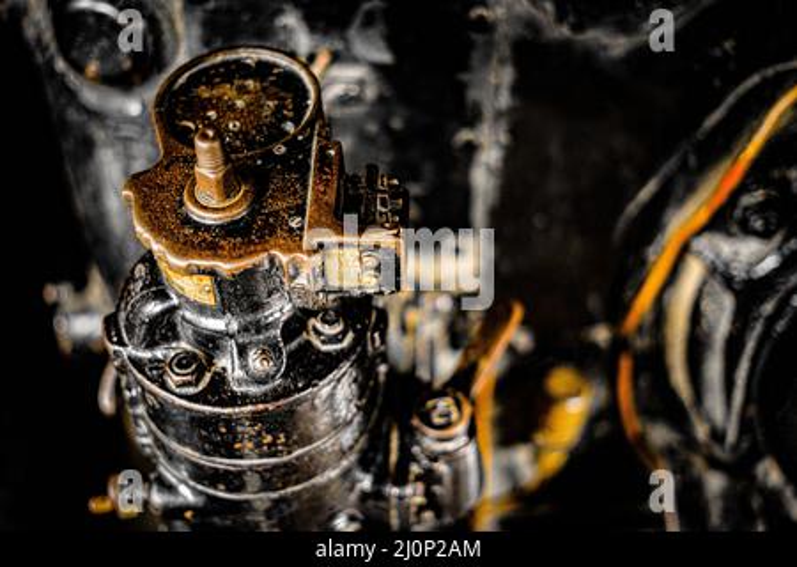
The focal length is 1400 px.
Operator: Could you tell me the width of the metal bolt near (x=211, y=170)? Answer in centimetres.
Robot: 1.2cm.
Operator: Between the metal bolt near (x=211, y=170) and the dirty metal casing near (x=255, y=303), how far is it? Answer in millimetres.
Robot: 66mm.
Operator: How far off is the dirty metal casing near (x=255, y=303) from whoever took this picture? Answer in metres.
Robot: 0.575m.
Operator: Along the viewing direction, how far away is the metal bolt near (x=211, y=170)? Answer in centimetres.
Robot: 53.5cm.
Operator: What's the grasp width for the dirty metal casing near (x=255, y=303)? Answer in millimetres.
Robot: 117mm.
